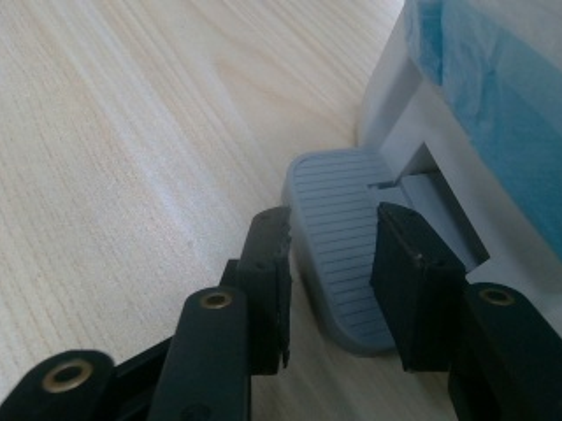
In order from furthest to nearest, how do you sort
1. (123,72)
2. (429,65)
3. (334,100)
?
1. (334,100)
2. (123,72)
3. (429,65)

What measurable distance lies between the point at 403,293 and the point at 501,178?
34 mm

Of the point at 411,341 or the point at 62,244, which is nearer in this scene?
the point at 411,341

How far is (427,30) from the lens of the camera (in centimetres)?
8.9

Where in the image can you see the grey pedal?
(339, 230)

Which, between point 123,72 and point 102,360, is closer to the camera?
point 102,360

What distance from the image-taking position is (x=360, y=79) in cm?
18.4

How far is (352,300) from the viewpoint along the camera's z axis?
0.347 ft

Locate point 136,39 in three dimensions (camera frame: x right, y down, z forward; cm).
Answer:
(-6.0, -7.1, 16.1)

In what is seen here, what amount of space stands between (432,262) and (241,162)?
0.282ft

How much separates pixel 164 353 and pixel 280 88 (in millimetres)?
129

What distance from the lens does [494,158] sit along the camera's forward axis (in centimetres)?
8.1

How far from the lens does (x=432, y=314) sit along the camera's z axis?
0.07 metres

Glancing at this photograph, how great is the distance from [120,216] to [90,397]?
0.07m

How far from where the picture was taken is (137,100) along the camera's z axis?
0.469 ft

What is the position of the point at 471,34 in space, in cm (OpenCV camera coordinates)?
(3.9, -3.6, 7.5)

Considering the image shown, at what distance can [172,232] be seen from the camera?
118 millimetres

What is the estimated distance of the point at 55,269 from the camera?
0.342 ft
